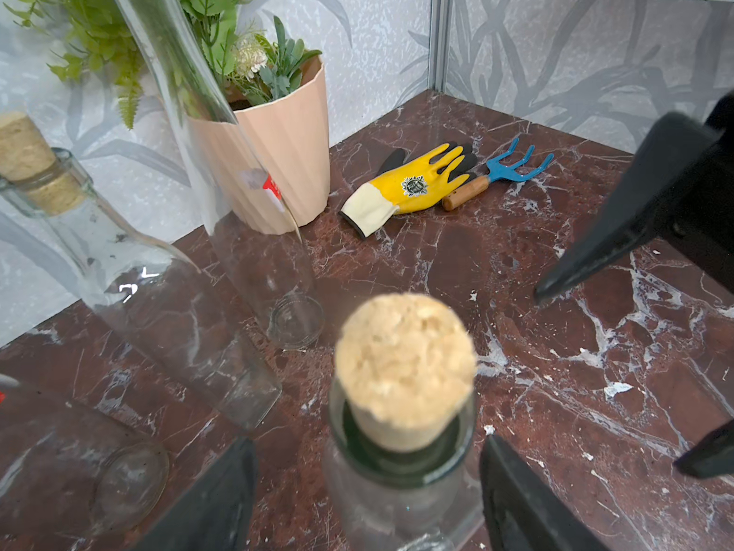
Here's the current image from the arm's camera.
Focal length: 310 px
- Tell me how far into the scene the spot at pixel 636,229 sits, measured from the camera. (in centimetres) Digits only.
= 14.8
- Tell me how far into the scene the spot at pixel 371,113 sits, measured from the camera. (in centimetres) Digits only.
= 69.7
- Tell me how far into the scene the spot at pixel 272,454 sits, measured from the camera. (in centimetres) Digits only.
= 29.8
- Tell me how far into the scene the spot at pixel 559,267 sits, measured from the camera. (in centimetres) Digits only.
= 13.5
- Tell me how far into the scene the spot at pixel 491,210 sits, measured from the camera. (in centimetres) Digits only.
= 47.4
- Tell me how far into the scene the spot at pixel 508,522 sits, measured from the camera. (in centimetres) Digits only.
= 8.0
